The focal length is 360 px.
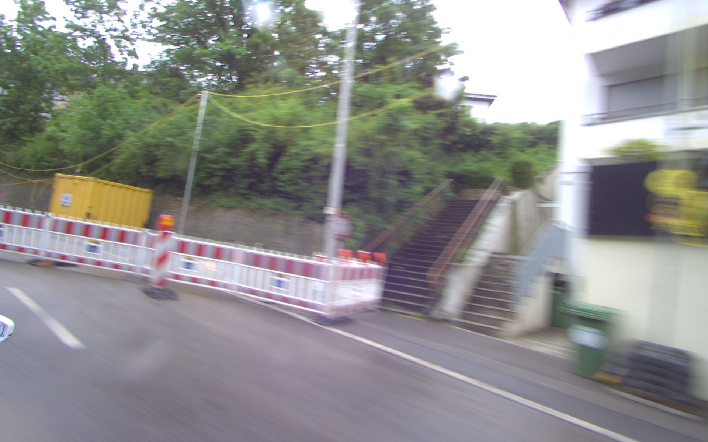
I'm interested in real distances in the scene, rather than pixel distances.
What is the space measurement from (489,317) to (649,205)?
132 inches

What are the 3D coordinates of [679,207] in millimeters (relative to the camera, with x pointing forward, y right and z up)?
(5231, 4656, 322)

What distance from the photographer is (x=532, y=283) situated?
27.1 feet

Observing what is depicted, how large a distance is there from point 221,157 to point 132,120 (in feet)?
17.0

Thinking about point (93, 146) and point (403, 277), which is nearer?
point (403, 277)

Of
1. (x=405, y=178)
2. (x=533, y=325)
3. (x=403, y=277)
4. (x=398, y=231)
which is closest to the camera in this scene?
(x=533, y=325)

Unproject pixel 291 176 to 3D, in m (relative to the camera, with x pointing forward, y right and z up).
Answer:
(11.20, -1.97, 1.61)

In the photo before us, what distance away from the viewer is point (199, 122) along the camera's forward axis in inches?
526

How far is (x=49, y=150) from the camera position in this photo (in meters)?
19.3

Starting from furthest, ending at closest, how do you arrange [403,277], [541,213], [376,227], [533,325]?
[541,213]
[376,227]
[403,277]
[533,325]

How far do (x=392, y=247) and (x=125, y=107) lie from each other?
1447 centimetres

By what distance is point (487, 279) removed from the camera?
30.4 ft

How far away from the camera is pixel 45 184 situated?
19416 mm

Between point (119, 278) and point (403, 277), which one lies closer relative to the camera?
point (403, 277)

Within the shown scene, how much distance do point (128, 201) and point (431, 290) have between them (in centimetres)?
1166

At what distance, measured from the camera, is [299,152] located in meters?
11.1

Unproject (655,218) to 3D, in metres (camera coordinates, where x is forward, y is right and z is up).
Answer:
(5.49, 4.52, 0.17)

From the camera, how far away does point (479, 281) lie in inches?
356

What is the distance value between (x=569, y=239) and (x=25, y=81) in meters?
29.5

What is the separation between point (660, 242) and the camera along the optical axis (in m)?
5.50

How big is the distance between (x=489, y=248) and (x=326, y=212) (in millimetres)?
4921

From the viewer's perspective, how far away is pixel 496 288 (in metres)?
8.71

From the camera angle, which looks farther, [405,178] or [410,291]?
[405,178]
